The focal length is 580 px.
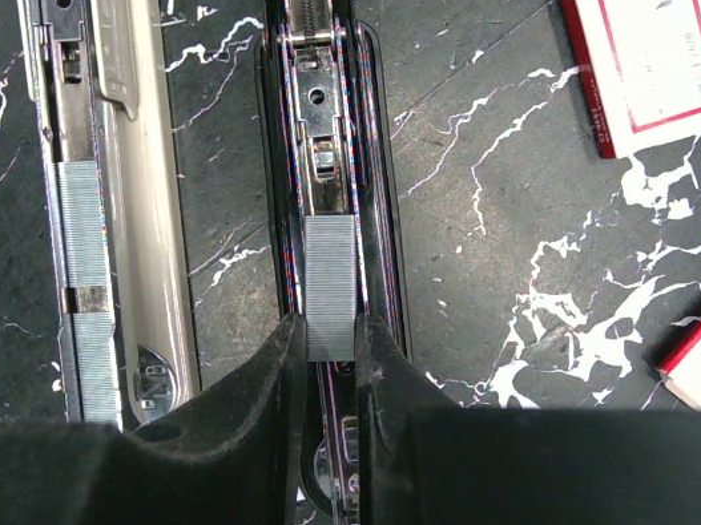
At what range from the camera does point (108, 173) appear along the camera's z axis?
0.154 metres

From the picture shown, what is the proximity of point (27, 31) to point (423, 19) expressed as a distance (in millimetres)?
108

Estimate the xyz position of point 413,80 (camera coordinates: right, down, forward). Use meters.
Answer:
(0.019, -0.055, 0.174)

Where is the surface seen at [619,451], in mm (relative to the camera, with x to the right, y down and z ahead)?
(15, 11, 32)

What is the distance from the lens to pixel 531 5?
0.558 feet

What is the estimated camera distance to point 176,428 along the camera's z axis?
0.251 feet

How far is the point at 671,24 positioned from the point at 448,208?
0.264ft

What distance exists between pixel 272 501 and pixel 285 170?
0.303ft

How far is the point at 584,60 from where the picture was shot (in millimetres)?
166

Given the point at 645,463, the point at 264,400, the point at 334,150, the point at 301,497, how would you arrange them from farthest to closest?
the point at 301,497 → the point at 334,150 → the point at 264,400 → the point at 645,463

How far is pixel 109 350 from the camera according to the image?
0.519ft

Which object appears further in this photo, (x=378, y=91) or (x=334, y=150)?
(x=378, y=91)

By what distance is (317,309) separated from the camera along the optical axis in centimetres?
14.8

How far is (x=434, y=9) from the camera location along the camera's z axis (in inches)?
6.74

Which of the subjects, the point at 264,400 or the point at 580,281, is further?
the point at 580,281

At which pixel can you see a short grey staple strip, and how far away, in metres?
(329, 282), 0.147 metres

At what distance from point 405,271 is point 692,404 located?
0.099 m

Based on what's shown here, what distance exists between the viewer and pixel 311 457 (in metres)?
0.172
